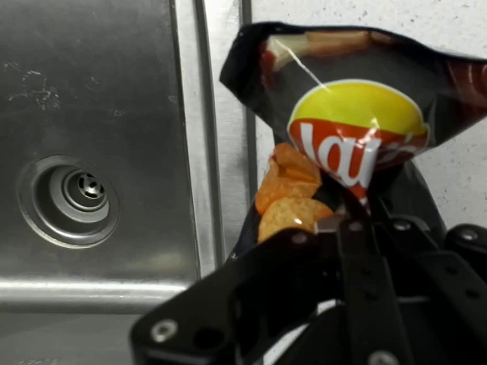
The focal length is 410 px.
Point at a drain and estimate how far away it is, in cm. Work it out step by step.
Position in the image: (68, 203)
Edge pixels: (19, 201), (117, 201)
Apparent size = 117 - 19 = 98 px
Physical size ≈ 11.5 cm
Depth = focal length · physical size / apparent size = 410 · 11.5 / 98 = 48.1 cm
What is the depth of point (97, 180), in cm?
46.9
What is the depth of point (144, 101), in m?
0.417
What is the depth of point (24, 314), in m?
0.479
